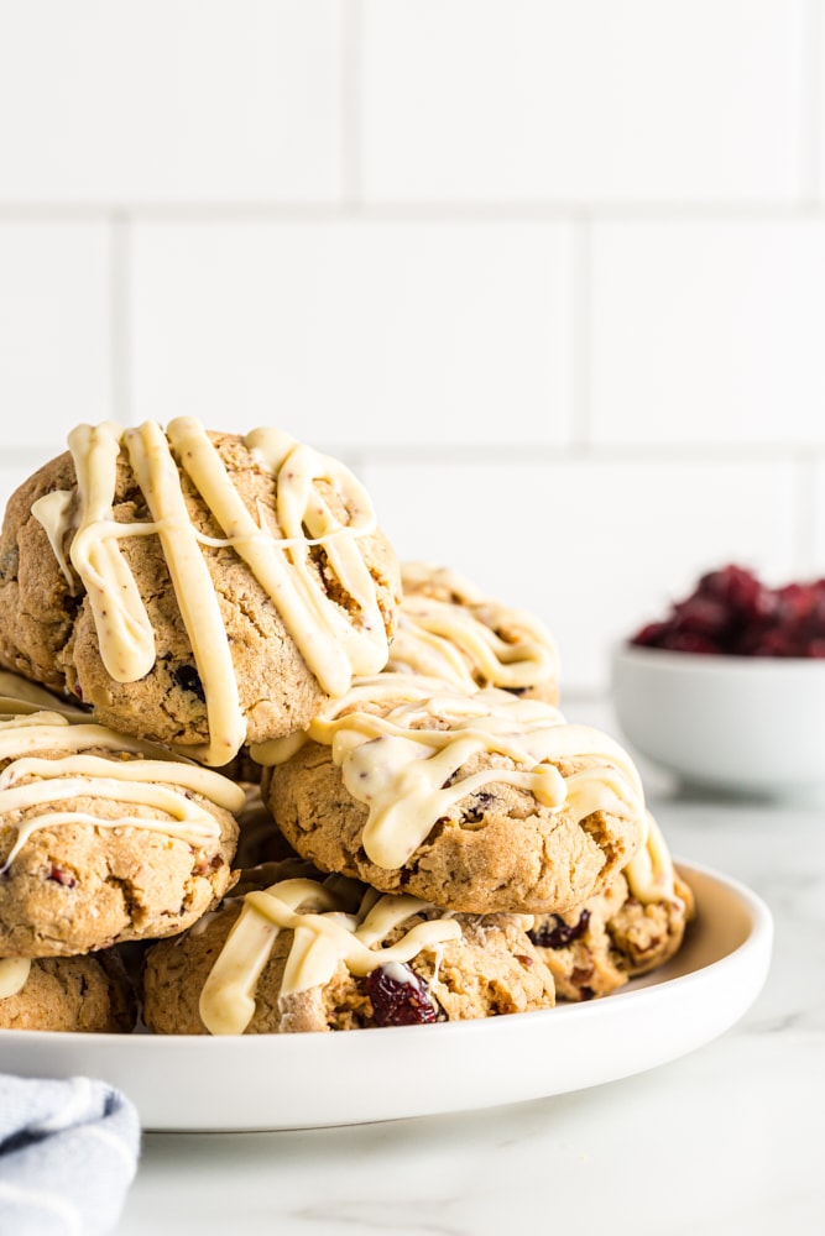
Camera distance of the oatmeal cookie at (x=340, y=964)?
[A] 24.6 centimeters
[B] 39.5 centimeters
B
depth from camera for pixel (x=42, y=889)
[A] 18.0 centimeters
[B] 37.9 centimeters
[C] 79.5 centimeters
B
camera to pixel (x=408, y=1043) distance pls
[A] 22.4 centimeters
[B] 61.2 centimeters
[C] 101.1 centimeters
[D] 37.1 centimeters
D
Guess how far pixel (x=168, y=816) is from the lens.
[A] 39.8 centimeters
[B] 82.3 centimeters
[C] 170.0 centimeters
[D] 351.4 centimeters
A
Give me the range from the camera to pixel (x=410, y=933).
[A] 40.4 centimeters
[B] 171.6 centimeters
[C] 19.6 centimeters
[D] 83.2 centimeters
A
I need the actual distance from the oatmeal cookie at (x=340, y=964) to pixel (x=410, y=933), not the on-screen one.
1.6 centimeters.
